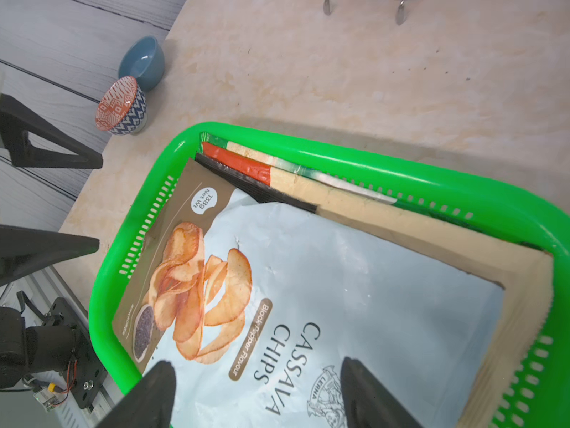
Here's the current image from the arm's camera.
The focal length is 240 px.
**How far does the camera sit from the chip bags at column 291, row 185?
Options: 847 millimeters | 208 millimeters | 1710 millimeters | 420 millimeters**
208 millimeters

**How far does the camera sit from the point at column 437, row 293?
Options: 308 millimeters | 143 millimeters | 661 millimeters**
143 millimeters

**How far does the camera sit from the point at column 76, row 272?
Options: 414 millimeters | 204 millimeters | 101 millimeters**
414 millimeters

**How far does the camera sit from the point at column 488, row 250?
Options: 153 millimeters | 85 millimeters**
153 millimeters

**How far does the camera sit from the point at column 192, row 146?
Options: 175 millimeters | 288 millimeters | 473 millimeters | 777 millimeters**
288 millimeters

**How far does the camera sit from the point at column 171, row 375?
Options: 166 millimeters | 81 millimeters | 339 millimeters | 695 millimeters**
81 millimeters

